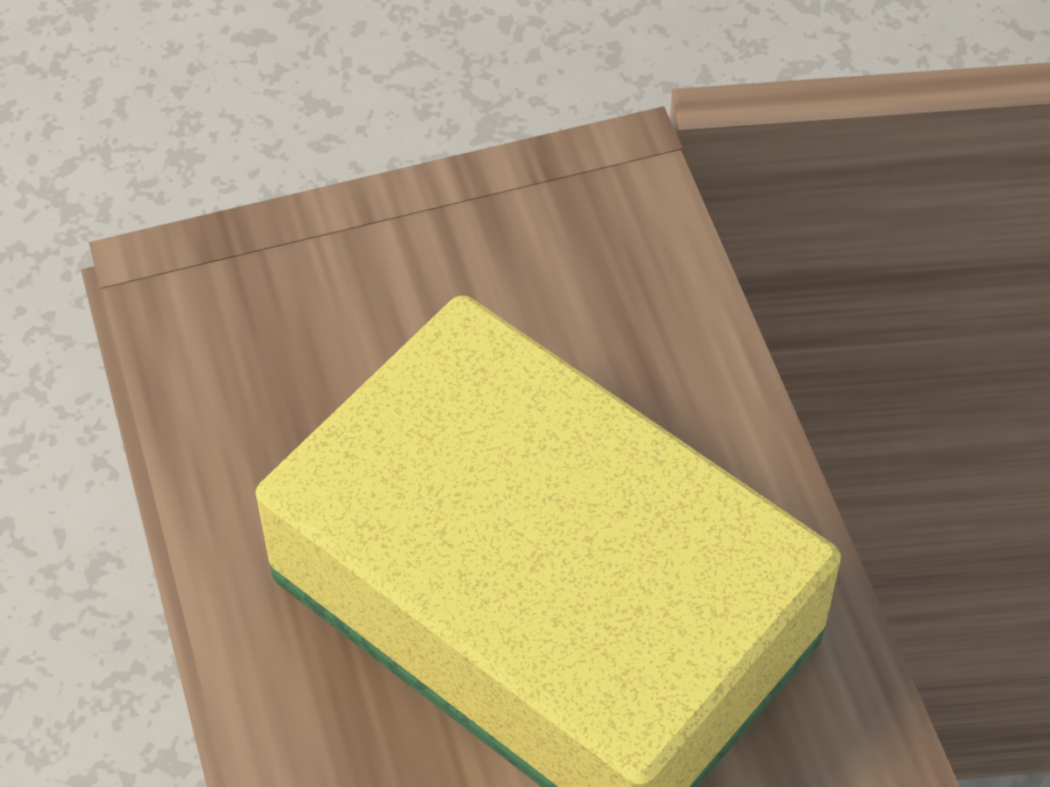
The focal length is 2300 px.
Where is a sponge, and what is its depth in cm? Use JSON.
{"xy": [546, 560], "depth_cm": 47.8}
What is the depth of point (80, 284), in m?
1.11
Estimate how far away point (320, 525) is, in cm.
48.3
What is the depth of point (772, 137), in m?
0.60
